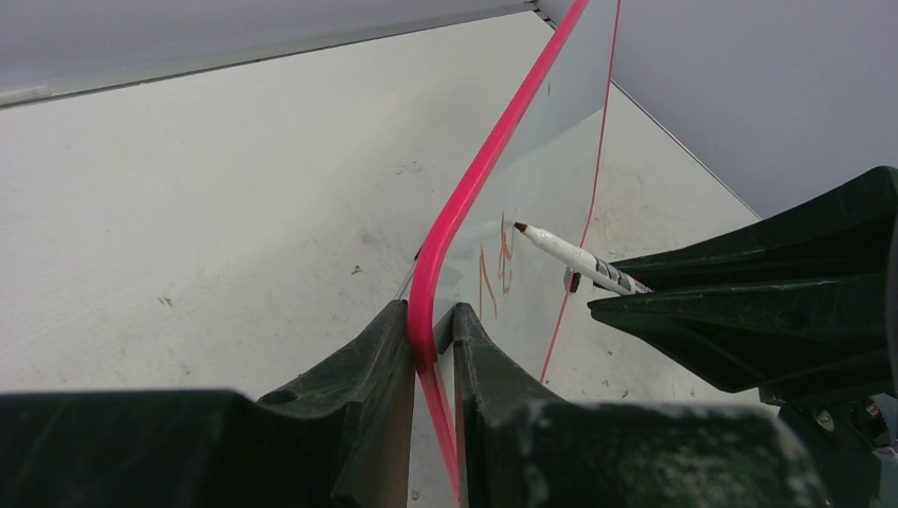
Input: Determine if the end effector, advanced 53 mm along its pointing direction, would still be short of the whiteboard at pixel (528, 182). Return a boolean.
Output: true
Input: So is the marker left of the fingers, or right of them?
Output: right
Input: Does reaching the whiteboard at pixel (528, 182) mean moving the hand left or right?
Output: right
Input: How far must you still advance to be level with the marker in mm?
Output: 52
